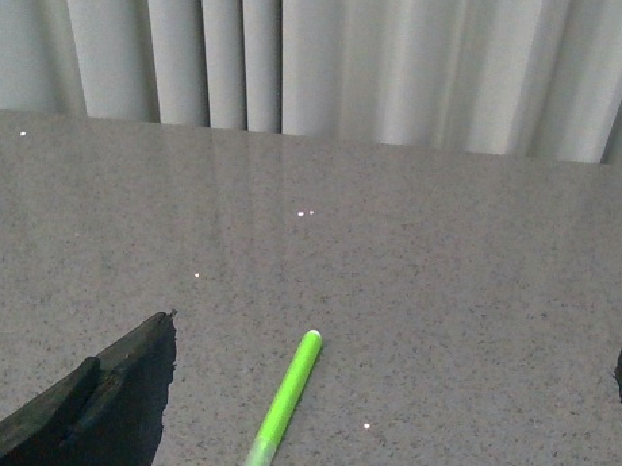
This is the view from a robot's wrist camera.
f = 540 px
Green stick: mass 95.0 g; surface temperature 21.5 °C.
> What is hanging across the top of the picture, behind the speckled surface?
Pale grey curtain-like folds
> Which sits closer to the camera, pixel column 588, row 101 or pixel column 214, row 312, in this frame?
pixel column 214, row 312
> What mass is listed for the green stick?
The green stick's listed mass is 95.0 g.
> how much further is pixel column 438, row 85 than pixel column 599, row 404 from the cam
0.309 m
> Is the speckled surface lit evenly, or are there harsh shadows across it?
Fairly evenly lit, no harsh shadows
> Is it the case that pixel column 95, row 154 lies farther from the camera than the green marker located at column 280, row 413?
yes
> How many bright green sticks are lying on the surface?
One
